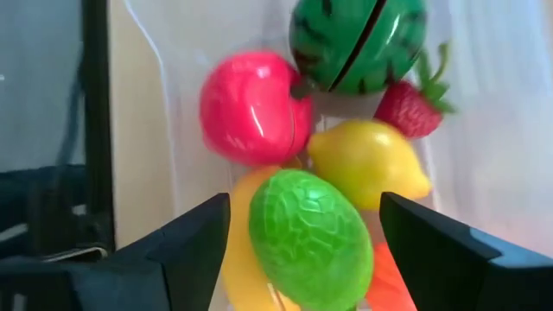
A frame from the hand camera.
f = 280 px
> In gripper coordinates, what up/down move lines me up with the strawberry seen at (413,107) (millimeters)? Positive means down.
-30
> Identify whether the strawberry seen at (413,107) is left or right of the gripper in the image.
right
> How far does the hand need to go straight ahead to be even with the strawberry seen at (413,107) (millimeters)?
40
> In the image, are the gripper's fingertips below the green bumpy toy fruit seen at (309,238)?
no
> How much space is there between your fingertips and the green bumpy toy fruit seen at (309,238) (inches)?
0.5
